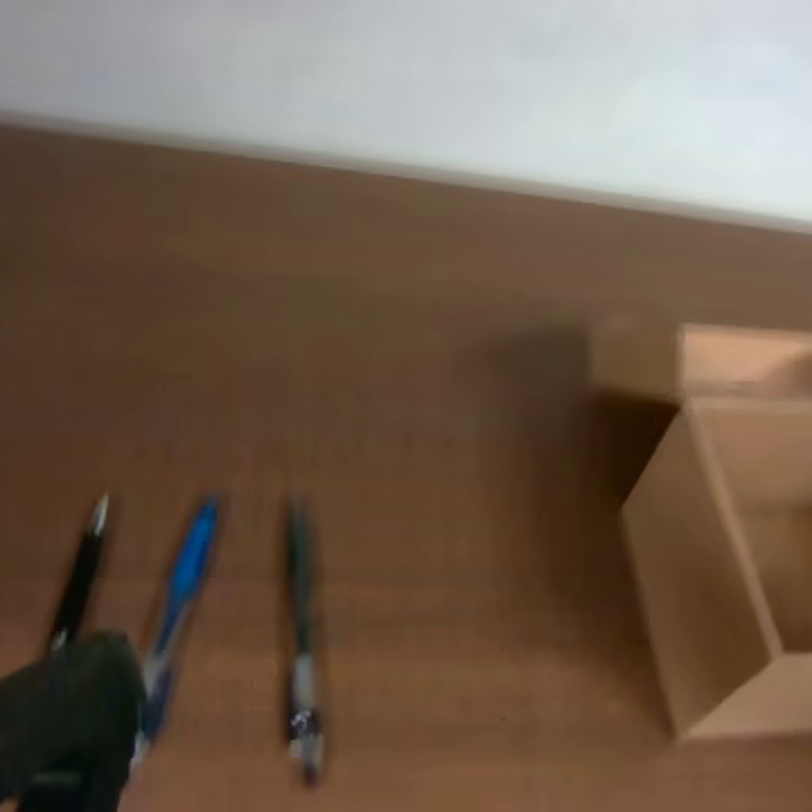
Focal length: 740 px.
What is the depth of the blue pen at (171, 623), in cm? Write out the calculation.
True size ≈ 12.2 cm
Edge pixels: (135, 756), (206, 499)
Size in the image = √((206 - 135)² + (756 - 499)²) = 267 px
Distance from the camera = focal length × true size / size in the image = 740 × 12.2 / 267 = 33.8 cm
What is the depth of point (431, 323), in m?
0.506
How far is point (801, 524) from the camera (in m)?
0.456
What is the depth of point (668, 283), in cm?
59.3
